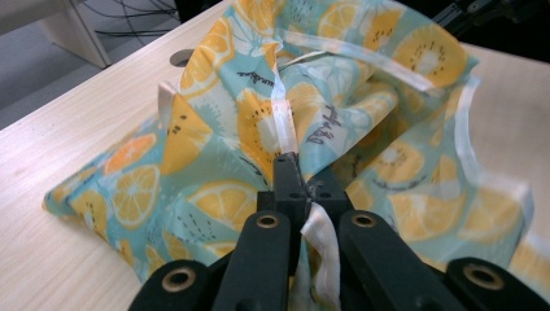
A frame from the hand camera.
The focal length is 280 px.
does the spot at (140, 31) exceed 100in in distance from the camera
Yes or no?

no

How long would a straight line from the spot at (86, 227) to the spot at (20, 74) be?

approximately 2040mm

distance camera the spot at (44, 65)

approximately 1743mm

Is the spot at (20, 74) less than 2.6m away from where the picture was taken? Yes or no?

yes

